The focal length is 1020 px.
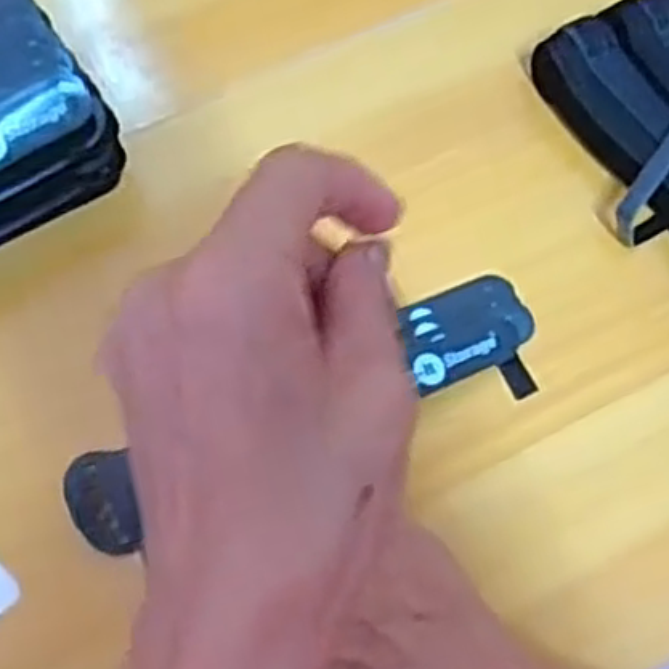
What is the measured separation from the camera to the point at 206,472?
216 mm

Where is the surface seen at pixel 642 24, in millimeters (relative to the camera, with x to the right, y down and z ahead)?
(140, -140, 450)

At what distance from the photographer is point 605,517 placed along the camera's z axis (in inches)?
16.27

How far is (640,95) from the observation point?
44.0 cm

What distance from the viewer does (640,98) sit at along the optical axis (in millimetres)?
439

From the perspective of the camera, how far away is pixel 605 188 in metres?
0.455

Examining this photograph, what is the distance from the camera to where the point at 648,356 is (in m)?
0.435

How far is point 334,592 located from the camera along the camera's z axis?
21.4cm

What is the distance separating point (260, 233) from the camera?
0.224 m

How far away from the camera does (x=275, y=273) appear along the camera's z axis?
219 mm
